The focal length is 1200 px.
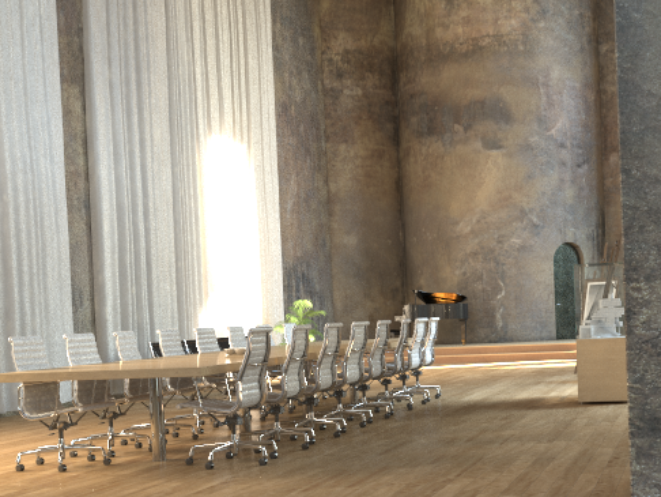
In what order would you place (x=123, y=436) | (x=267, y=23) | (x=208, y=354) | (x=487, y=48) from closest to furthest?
1. (x=123, y=436)
2. (x=208, y=354)
3. (x=267, y=23)
4. (x=487, y=48)

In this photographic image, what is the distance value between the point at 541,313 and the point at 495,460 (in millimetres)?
19470

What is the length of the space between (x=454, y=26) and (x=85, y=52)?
12249 mm

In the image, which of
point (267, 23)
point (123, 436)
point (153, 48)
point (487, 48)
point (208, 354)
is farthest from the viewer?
point (487, 48)

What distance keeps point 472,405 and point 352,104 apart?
16.7 m

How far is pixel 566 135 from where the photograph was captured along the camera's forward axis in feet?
91.7

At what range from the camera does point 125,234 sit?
18394 mm

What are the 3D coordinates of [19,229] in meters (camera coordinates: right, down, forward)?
(-3.89, -0.21, 15.71)

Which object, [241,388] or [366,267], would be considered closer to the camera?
[241,388]

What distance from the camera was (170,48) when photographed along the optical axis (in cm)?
2049

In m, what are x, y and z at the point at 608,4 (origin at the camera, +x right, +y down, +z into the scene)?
(6.73, -5.87, 29.03)

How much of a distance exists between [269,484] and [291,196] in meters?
18.9

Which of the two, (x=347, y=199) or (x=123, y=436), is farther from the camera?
(x=347, y=199)

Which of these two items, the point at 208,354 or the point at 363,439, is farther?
the point at 208,354

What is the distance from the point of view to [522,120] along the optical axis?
27.7m

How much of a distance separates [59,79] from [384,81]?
14.0 metres

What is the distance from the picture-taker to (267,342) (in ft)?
30.3

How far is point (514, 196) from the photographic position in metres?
27.6

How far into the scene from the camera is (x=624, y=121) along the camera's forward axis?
6.22 meters

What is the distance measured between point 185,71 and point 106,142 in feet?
10.9

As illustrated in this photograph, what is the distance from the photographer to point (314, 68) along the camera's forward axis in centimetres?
2868

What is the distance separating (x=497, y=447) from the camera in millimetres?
9202

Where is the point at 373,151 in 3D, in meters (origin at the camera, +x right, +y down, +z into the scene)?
(1.07, -2.33, 29.61)
